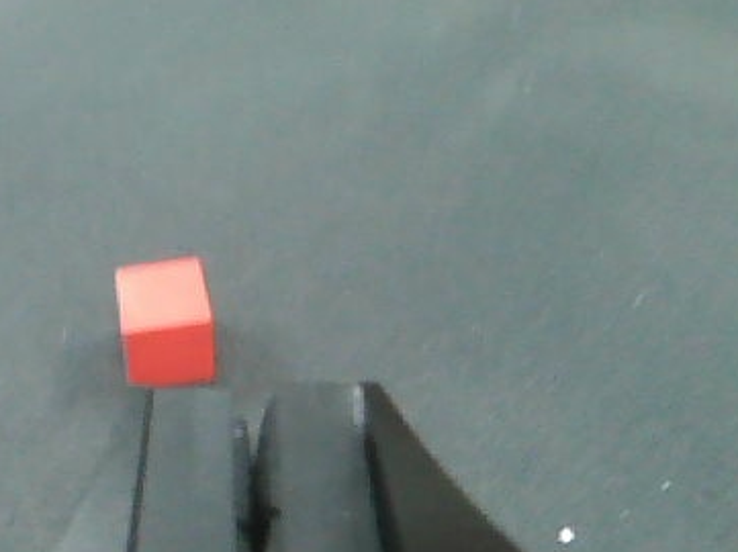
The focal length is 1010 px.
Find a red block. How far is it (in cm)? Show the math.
Position in the image: (166, 324)
Endpoints: (118, 330), (214, 318)
Size in pixels = √((214 − 118)² + (330 − 318)²) = 97 px
Physical size ≈ 3.7 cm
Depth = focal length × physical size ÷ size in pixels = 1010 × 3.7 ÷ 97 = 38.5 cm
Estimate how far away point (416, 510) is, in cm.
9.2
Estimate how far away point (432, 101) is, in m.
0.591
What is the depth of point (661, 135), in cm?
55.2
